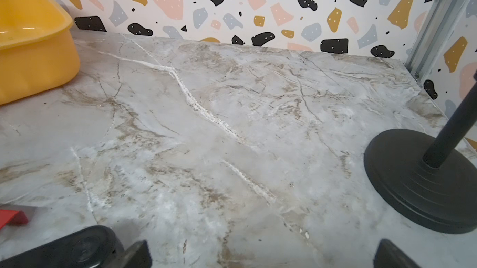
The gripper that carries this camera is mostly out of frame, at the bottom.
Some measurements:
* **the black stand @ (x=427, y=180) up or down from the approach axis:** down
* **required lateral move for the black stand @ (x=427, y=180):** right
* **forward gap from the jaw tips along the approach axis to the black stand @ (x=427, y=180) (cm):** 11.3
